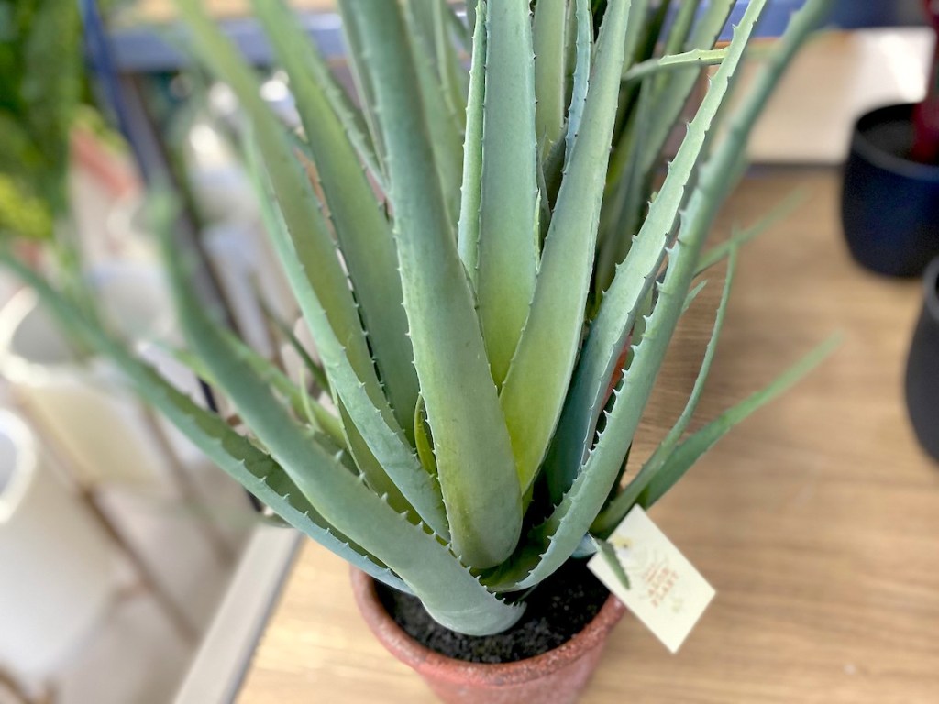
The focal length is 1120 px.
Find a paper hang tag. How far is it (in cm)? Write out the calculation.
Location: (653, 579)
Edges: (617, 526), (690, 632)
Size in pixels = sqrt((690 - 617)^2 + (632 - 526)^2) = 129 px
Real size ≈ 7.6 cm
Depth = focal length * real size / size in pixels = 1120 * 7.6 / 129 = 66.0 cm
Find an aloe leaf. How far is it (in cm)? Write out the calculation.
Location: (344, 486)
Edges: (167, 235), (482, 632)
Size in pixels = sqrt((482 - 167)^2 + (632 - 235)^2) = 507 px
Real size ≈ 22.7 cm
Depth = focal length * real size / size in pixels = 1120 * 22.7 / 507 = 50.1 cm
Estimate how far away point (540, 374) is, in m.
0.575
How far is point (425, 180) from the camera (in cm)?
45.5
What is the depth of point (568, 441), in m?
0.613
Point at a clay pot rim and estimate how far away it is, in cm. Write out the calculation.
Location: (469, 668)
Edges: (372, 631), (601, 642)
Size in pixels = sqrt((601 - 372)^2 + (642 - 631)^2) = 229 px
Real size ≈ 12.9 cm
Depth = focal length * real size / size in pixels = 1120 * 12.9 / 229 = 63.1 cm
